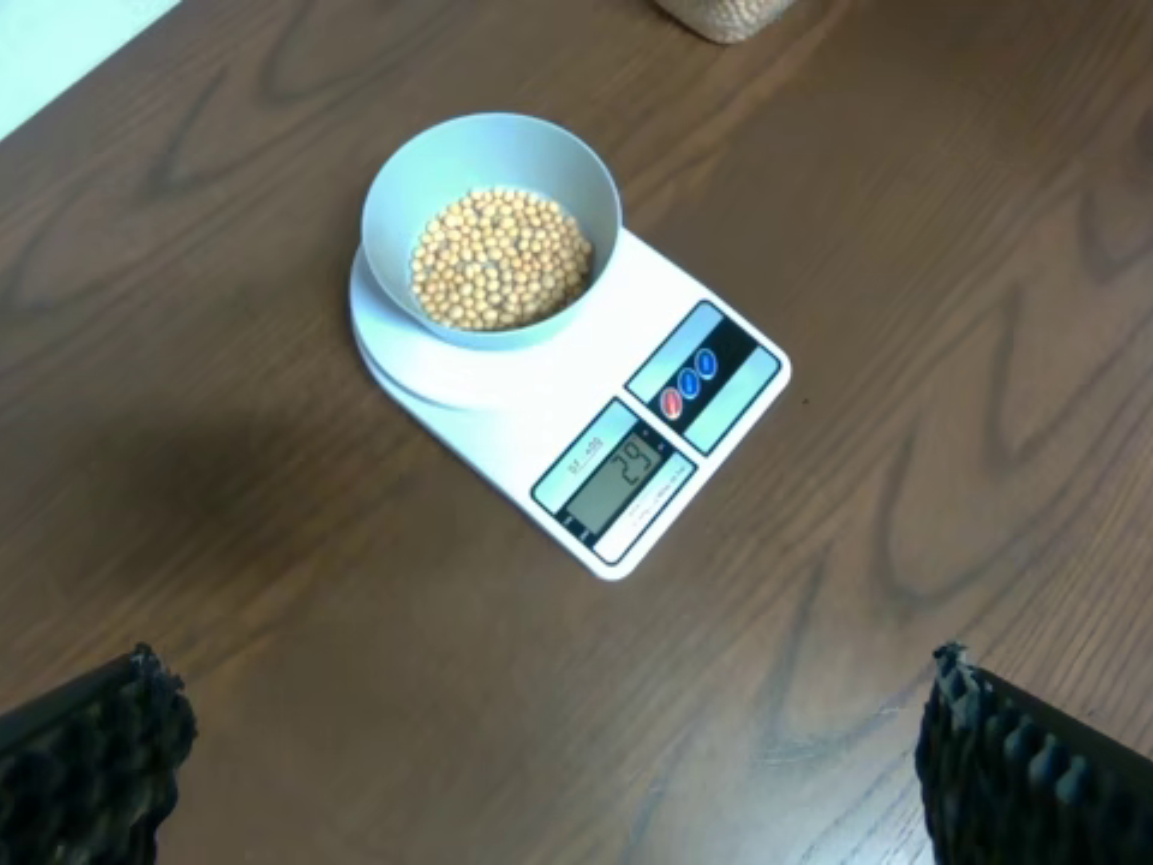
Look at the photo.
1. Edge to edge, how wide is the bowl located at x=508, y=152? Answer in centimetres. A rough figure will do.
12 cm
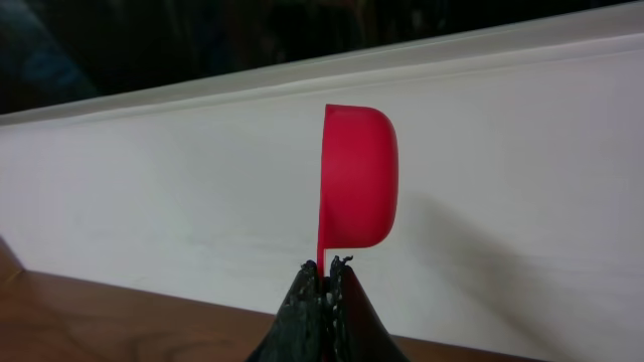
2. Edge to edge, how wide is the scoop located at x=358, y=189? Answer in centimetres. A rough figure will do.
2 cm
